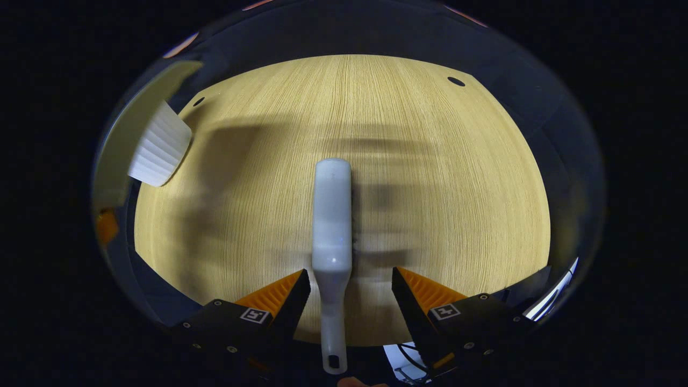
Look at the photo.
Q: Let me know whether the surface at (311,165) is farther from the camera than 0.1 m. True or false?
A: True
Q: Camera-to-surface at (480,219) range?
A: 0.172 m
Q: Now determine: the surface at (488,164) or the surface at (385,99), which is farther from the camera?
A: The surface at (385,99)
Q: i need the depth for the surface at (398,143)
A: 0.209 m
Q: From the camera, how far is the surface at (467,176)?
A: 0.191 m
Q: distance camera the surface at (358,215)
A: 0.181 m
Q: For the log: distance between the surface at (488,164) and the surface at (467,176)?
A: 0.064 m
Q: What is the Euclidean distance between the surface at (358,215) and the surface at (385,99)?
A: 0.226 m
